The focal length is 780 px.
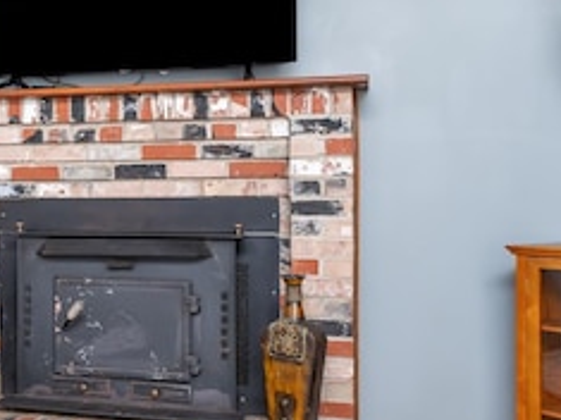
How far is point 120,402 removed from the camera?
9.20 feet

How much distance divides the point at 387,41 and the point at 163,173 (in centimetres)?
94

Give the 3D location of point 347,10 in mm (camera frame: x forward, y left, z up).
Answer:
(2962, -227, 732)

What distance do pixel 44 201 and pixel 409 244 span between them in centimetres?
135

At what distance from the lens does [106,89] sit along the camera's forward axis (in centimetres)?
281

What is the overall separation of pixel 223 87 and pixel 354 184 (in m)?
0.57

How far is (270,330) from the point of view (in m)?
2.60

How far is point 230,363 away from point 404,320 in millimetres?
647

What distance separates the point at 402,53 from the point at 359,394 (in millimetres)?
1241

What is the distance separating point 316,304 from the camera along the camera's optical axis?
2799 mm

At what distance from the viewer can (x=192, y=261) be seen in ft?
9.20

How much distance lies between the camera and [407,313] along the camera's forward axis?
295 cm

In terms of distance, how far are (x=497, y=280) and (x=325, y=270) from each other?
0.60 meters

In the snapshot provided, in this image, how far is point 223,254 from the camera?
2.81 m

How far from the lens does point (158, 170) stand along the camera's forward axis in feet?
9.44

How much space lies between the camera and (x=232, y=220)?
111 inches

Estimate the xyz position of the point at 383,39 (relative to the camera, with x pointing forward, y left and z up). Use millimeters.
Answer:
(2951, -351, 619)

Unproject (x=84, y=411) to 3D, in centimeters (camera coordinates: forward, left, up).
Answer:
(280, 72, -74)
